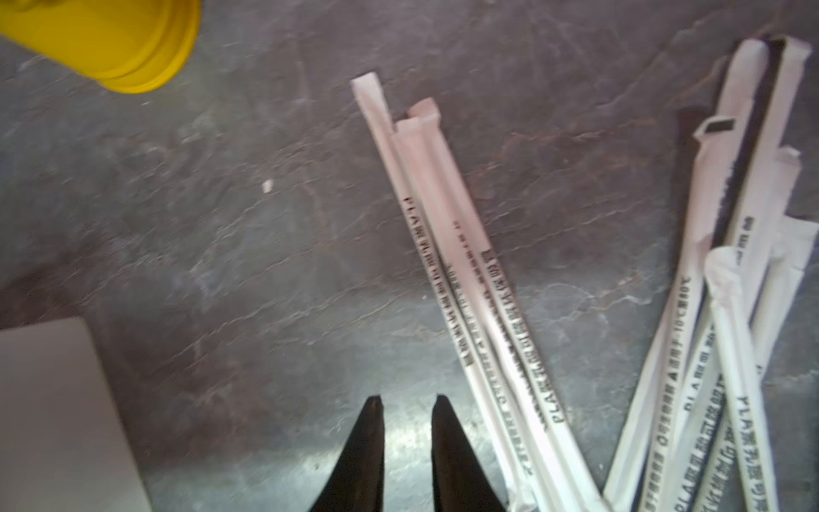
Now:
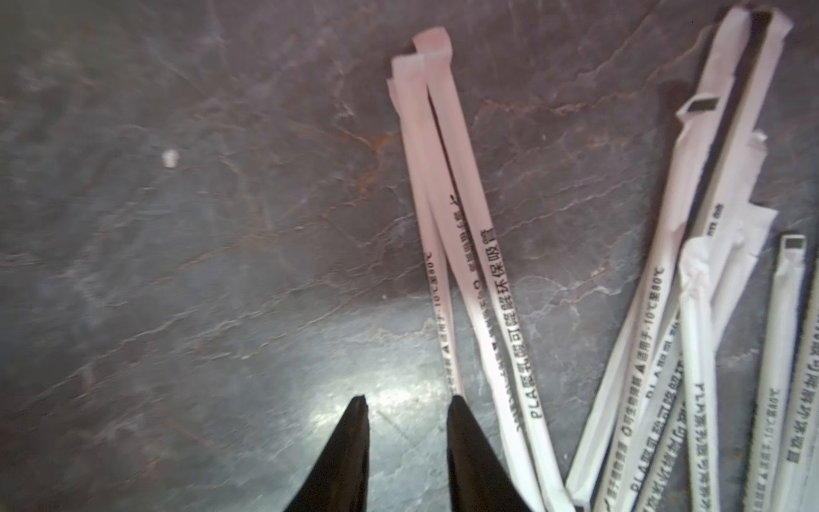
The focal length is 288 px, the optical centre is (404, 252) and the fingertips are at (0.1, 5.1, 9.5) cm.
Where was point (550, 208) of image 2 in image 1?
[575, 222]
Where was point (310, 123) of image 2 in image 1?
[369, 157]
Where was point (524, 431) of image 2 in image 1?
[550, 435]
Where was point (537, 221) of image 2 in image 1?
[562, 234]
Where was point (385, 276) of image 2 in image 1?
[425, 279]
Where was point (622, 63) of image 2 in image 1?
[638, 94]
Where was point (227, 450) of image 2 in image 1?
[291, 422]
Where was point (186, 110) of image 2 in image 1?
[281, 151]
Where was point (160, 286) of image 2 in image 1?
[253, 282]
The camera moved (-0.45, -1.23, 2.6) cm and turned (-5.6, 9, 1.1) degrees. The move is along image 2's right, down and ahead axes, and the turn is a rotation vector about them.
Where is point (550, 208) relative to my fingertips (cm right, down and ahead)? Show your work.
Match in image 1: (575, 222)
Lens distortion: small
Without the rotation = (575, 222) rotated by (5.6, -9, -1.1) degrees = (520, 194)
Disparity in x = 520 - 550 = -30 px
Pixels from centre = 520 - 404 = 116 px
Depth = (focal length · move right - pixels from centre · move ahead) / disparity = (288 · (-0.45) - 116 · 2.6) / (-30) = (-129.6 - 301.6) / (-30) = -431.2 / (-30) = 14.4 cm
Right of the camera = (x - centre x) · depth / focal length = (550 - 404) · 14.4 / 288 = 7.3 cm
Down from the camera = (y - centre y) · depth / focal length = (208 - 252) · 14.4 / 288 = -2.2 cm
From the fingertips = (right, down, depth) - fingertips = (7.3, -2.2, 14.4) - (0.1, 5.1, 9.5) = (7.2, -7.3, 4.9) cm
If I closed now, would that point be between the fingertips? no
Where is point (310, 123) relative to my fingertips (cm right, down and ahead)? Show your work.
Match in image 1: (369, 157)
Lens distortion: small
Without the rotation = (369, 157) rotated by (5.6, -9, -1.1) degrees = (317, 122)
Disparity in x = 317 - 310 = 7 px, too small to triangulate
Estimated depth ≈ 13.0 cm
Right of the camera ≈ -4.3 cm
Down from the camera ≈ -5.4 cm
From the fingertips = (right, down, depth) - fingertips = (-4.3, -5.4, 13.0) - (0.1, 5.1, 9.5) = (-4.4, -10.5, 3.5) cm
If I closed now, would that point be between the fingertips? no
